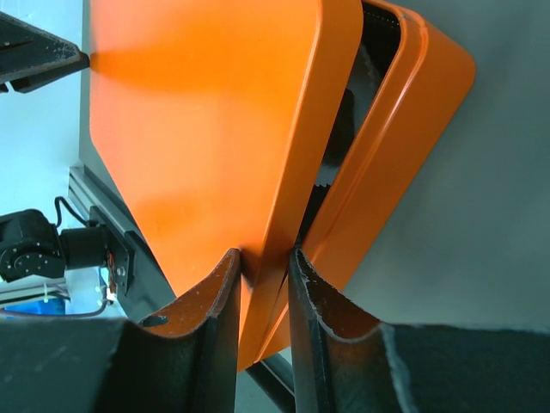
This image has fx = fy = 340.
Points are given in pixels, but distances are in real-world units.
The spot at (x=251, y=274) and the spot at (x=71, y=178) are 743 millimeters apart.
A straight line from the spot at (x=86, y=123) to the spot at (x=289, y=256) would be 650 millimeters long.
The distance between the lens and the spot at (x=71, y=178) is 732 millimeters.
